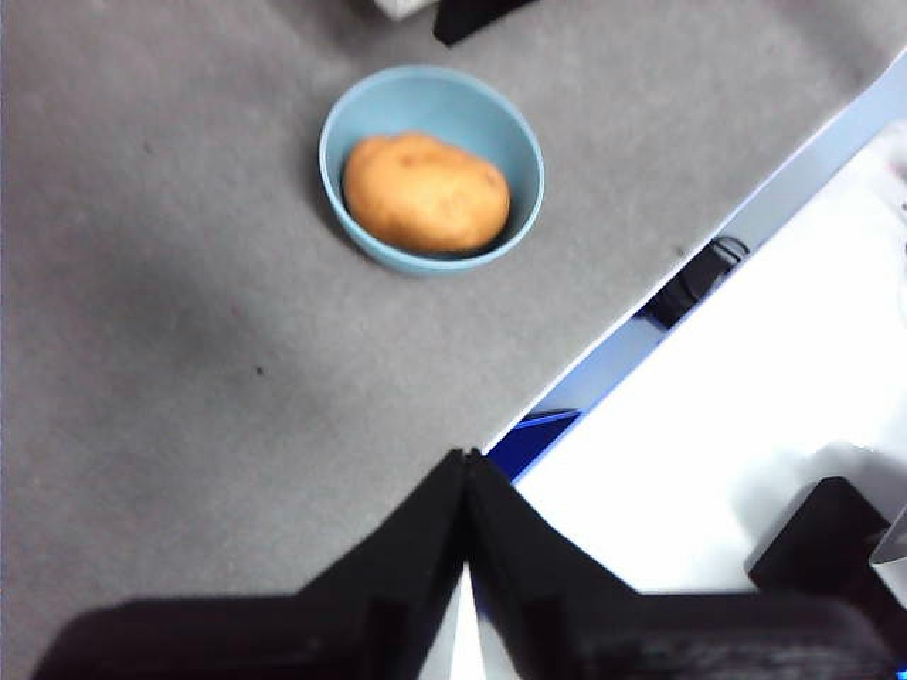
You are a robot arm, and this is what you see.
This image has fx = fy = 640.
**Point the gripper at the bowl at pixel column 482, row 119: going by the camera picture, up or down?**
Up.

**how far left-right is the bowl at pixel column 482, row 119 relative to the hand**
Right 10 millimetres.

**Suppose you drive the end effector forward by 600 millimetres. Would you still come up short of the bowl at pixel column 482, row 119? Write 1 for yes and 0 for no.**
0

